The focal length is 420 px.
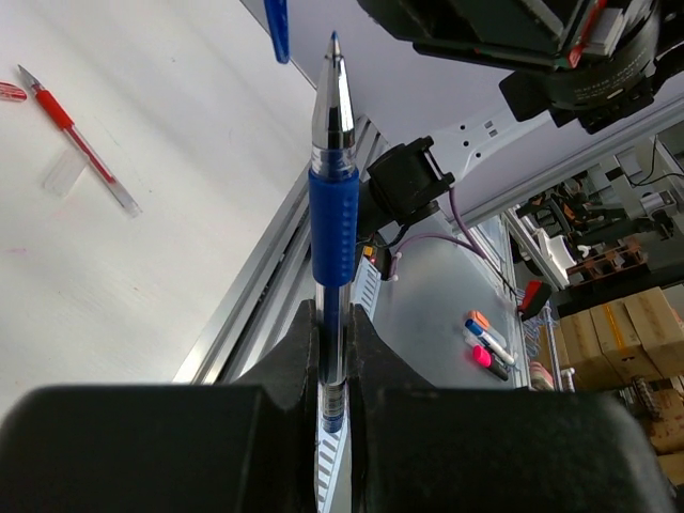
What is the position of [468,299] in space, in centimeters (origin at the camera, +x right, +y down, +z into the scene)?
(23.4, 7.4, 78.1)

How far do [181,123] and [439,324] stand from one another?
45.7cm

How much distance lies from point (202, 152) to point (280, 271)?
0.477ft

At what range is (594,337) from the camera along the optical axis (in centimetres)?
346.3

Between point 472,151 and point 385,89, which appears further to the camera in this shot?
point 385,89

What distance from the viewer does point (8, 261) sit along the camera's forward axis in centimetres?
25.3

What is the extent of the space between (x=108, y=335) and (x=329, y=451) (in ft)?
0.707

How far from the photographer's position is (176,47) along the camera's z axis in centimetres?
46.2

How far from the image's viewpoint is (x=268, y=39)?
2.087ft

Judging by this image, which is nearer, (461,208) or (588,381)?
(461,208)

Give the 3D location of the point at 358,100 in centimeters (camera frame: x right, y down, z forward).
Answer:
(2.8, -29.9, 77.9)

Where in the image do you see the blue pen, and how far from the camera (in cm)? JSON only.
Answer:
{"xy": [333, 214], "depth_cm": 8.7}

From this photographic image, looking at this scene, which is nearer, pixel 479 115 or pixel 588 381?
pixel 479 115

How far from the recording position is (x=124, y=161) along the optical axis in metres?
0.346

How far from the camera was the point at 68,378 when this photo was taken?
25.1cm

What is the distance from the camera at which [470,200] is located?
83.9 cm

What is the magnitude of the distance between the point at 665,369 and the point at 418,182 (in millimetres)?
3772

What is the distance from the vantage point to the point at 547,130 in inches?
28.37
